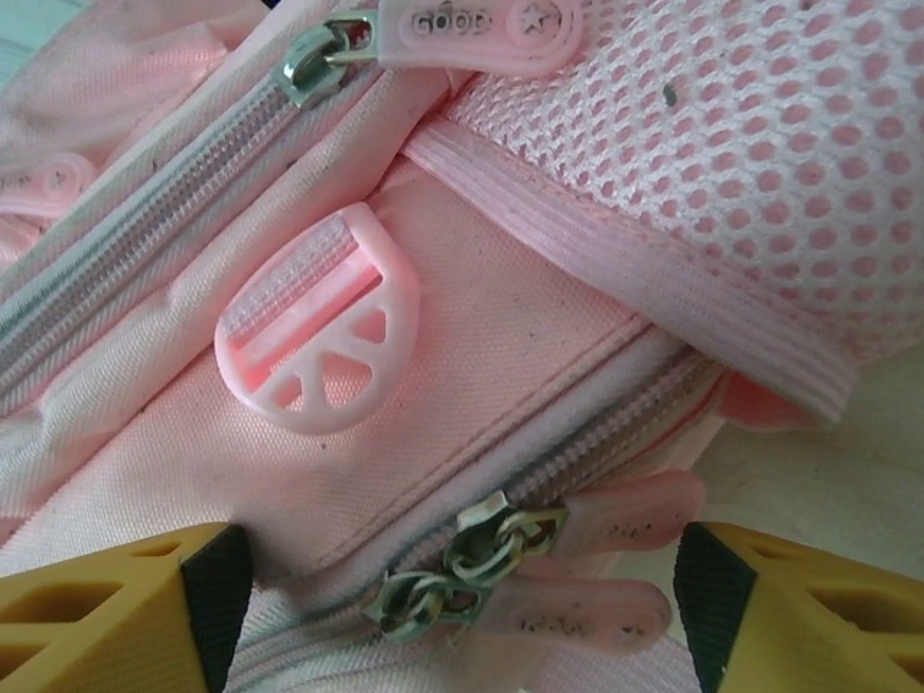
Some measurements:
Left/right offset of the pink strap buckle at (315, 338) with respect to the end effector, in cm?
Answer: 2.3 cm left
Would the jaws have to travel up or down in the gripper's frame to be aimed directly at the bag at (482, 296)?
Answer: up
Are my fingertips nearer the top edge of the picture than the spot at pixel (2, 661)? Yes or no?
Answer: yes
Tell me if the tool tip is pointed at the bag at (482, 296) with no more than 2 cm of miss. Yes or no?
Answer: no
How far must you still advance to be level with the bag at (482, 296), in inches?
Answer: 0.7 in
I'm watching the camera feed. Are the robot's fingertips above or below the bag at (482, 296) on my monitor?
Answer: below
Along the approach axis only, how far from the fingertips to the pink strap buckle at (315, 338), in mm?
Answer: 12 mm
